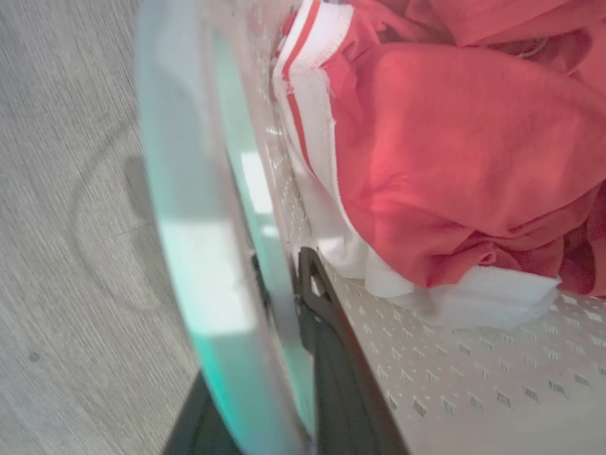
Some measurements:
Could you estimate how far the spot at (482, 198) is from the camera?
about 0.130 metres
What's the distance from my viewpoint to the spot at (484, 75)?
about 0.116 metres
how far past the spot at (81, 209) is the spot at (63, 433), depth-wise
about 0.067 metres
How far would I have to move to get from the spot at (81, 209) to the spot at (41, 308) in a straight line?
about 0.102 metres
